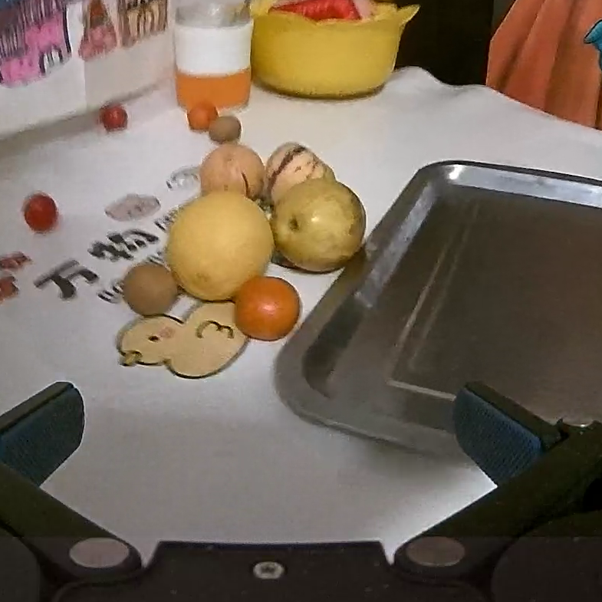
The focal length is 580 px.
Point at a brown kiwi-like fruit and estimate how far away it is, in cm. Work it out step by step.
Pixel: (149, 289)
Edge pixels: (130, 268), (170, 312)
Span in pixels = √((170 - 130)² + (312 - 268)²) = 59 px
True span ≈ 3.1 cm
Distance = focal length × true span / span in pixels = 580 × 3.1 / 59 = 30.5 cm
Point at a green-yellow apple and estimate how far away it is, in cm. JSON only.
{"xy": [318, 224], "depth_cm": 30.3}
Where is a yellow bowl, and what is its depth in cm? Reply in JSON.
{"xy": [324, 51], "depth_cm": 57.7}
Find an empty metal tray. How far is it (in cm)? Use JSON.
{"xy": [516, 289], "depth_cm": 31.3}
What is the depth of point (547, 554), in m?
0.051
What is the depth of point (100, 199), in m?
0.418
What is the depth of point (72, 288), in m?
0.318
